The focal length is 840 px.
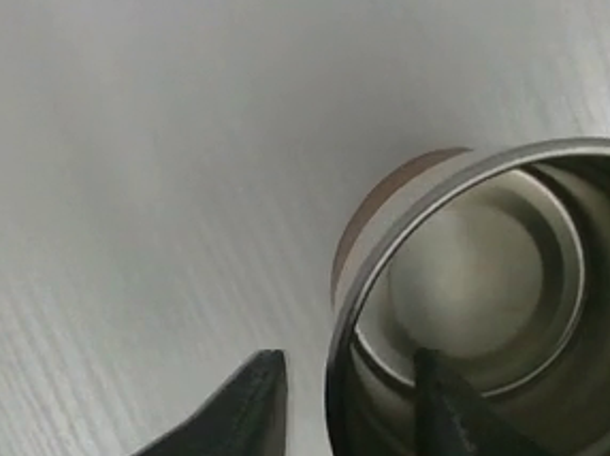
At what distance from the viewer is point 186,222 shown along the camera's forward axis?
20.2 centimetres

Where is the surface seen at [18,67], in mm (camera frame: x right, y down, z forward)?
(-66, -37, 196)

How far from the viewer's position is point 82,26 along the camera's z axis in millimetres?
195

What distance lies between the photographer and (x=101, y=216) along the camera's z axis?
201 millimetres

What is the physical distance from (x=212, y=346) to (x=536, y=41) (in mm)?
107

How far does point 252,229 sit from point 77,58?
56 millimetres

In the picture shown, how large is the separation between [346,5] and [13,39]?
0.077 meters

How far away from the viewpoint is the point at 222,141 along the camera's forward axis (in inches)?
7.84

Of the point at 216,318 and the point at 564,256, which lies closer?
the point at 564,256

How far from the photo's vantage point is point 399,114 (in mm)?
199

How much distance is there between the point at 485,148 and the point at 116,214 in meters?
0.089

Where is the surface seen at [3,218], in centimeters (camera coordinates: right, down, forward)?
(-7.2, -0.2, 20.1)

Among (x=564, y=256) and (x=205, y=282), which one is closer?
(x=564, y=256)

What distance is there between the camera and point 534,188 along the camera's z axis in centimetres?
17.8

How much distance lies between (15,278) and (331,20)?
9.7cm

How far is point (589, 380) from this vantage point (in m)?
0.165

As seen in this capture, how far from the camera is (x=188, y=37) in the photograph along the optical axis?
195mm

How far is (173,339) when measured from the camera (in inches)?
8.11

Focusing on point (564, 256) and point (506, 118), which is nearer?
point (564, 256)

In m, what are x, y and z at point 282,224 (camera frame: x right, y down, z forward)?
(-0.005, -0.001, 0.202)

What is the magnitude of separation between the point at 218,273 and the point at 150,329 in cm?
2.2
